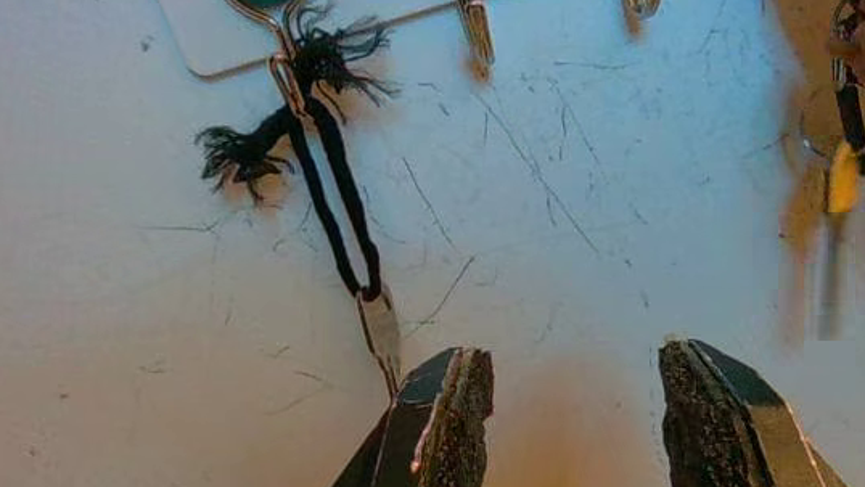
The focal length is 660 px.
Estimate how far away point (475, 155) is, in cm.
15.1
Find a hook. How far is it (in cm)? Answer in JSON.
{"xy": [640, 4], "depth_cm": 14.6}
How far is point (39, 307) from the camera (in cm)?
14.9
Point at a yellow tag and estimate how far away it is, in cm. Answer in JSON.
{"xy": [843, 175], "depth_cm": 15.1}
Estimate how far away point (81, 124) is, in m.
0.14
